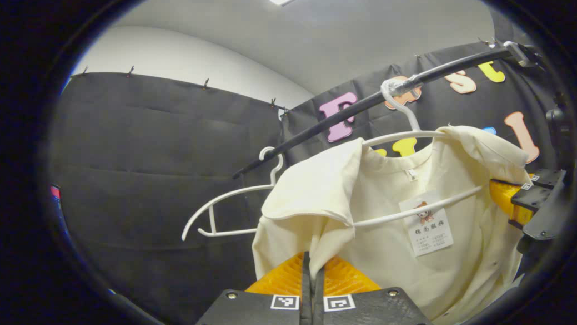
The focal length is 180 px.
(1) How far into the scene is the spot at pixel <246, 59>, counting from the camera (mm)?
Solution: The camera is 2153 millimeters from the spot at pixel <246, 59>.
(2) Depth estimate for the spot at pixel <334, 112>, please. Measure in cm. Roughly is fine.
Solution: Maybe 114 centimeters.
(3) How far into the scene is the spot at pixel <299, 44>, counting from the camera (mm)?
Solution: Approximately 2035 millimeters.
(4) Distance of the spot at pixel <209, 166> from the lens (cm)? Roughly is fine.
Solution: The camera is 90 centimeters from the spot at pixel <209, 166>.
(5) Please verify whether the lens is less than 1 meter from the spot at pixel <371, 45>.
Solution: no
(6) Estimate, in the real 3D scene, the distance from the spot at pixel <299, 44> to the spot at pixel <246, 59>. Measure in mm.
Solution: Estimated: 803 millimeters.
